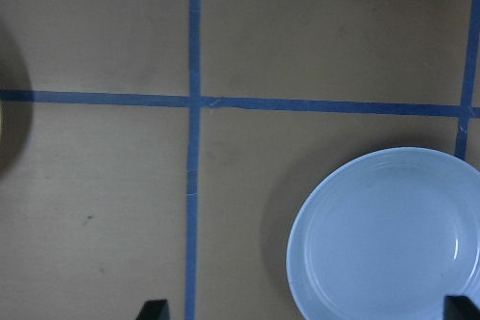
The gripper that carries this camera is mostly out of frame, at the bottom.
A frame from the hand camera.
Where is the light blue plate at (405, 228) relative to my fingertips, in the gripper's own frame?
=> 4.4 in to the right, 1.8 in down, 9.9 in forward
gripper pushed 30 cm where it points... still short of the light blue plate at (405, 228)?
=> no
